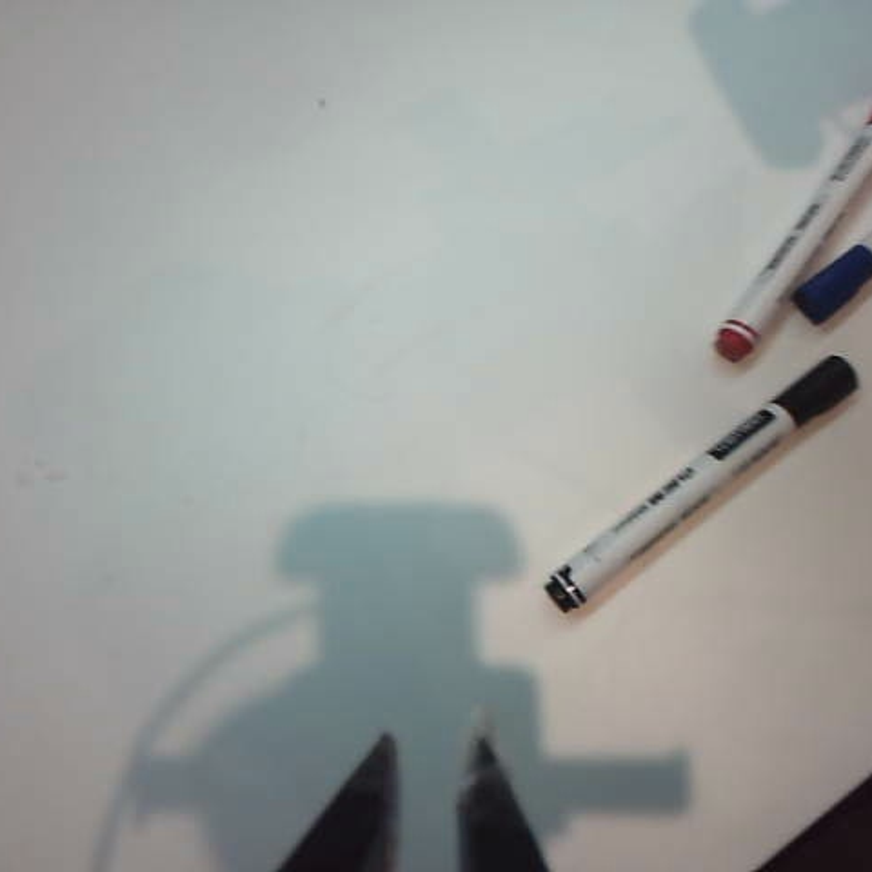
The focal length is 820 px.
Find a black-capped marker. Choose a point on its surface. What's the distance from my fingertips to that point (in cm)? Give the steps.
Where the fingertips would meet: at (434, 768), depth ≈ 9.5 cm
Black-capped marker: at (829, 382), depth ≈ 31.5 cm
Forward = object depth − fingertip depth = 31.5 − 9.5 = 22.0 cm
Right of the fingertips ≈ 12.9 cm
Down from the fingertips ≈ -5.9 cm
Straight-line distance = √(forward² + right² + down²) = √(22.0² + 12.9² + (-5.9)²) = 26.2 cm
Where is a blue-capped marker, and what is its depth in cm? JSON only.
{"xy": [829, 291], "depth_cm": 32.2}
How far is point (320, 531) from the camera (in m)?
0.32
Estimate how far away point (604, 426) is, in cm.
32.7
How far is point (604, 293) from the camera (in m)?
0.34
